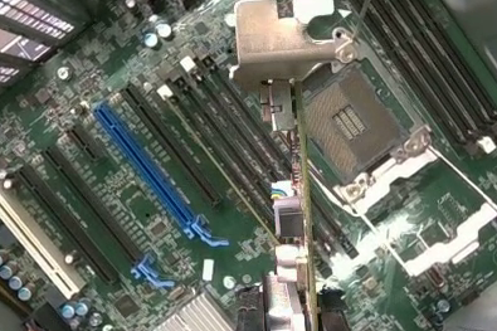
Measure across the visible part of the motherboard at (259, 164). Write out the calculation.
Real span ≈ 30.4 cm
Edge pixels: (71, 324), (443, 9)
Span in pixels = √((443 − 71)² + (324 − 9)²) = 487 px
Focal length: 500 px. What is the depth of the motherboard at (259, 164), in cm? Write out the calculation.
Distance = focal length × real span ÷ span in pixels = 500 × 30.4 ÷ 487 = 31.2 cm
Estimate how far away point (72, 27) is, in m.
0.28
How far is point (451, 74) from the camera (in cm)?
30.6
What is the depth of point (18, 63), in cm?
27.7
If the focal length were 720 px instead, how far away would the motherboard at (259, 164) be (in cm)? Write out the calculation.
Distance = focal length × real span ÷ span in pixels = 720 × 30.4 ÷ 487 = 44.9 cm
